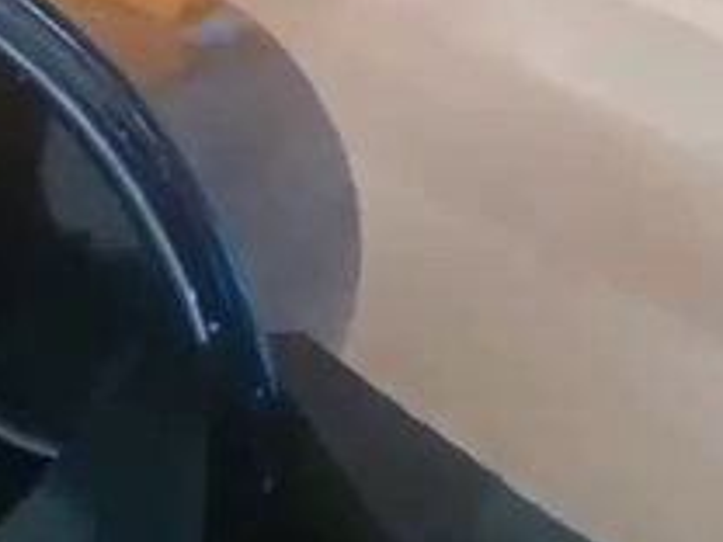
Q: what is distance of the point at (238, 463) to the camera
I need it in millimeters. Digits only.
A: 96
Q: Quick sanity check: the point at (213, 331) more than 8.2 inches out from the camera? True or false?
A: False
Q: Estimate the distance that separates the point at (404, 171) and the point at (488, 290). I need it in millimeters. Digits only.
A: 47
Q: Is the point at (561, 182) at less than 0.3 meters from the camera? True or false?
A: False
